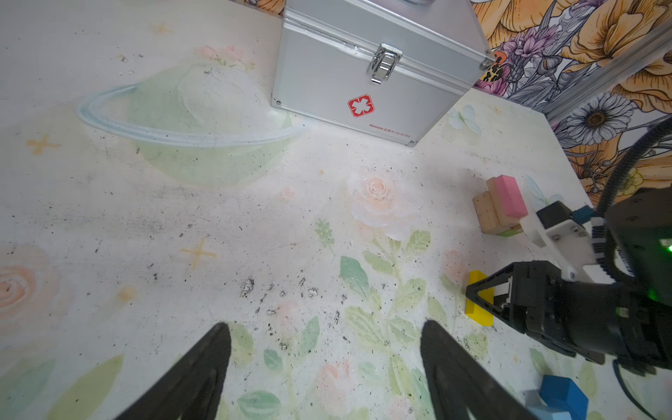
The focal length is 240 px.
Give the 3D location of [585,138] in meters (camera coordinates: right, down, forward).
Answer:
(0.689, -0.159, 0.631)

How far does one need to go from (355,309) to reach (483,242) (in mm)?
252

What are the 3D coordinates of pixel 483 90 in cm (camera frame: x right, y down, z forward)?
(42.7, -28.6, 64.6)

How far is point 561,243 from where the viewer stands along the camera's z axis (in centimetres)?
26.2

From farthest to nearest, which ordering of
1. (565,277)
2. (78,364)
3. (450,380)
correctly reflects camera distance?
(565,277) → (78,364) → (450,380)

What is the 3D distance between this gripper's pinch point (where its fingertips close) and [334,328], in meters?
0.177

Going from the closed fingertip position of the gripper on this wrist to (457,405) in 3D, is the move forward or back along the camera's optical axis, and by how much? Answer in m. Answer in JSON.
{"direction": "back", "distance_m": 0.017}

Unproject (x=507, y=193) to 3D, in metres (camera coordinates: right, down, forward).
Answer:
(0.273, -0.012, 0.358)

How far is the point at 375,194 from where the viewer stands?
348 millimetres

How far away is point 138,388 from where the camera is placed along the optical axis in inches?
7.44

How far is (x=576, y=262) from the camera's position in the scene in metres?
0.245

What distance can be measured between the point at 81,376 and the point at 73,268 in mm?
82

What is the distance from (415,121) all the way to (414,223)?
5.78 inches

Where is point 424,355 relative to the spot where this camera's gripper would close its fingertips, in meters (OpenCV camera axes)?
(0.039, 0.006, 0.000)

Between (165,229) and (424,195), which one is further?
(424,195)

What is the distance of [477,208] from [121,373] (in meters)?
0.485

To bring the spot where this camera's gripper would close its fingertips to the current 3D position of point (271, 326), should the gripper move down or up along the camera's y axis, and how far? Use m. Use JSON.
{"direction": "down", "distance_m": 0.065}

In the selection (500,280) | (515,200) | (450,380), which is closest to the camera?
(450,380)

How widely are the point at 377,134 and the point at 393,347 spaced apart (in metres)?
0.288

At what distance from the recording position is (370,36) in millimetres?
264

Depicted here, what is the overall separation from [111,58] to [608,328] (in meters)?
0.584

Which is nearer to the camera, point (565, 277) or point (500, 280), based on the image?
point (565, 277)

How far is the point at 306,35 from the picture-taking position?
26.5 cm

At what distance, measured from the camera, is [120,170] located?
250mm

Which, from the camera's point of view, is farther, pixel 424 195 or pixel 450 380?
pixel 424 195

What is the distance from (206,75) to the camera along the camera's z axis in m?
0.339

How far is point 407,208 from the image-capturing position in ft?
1.172
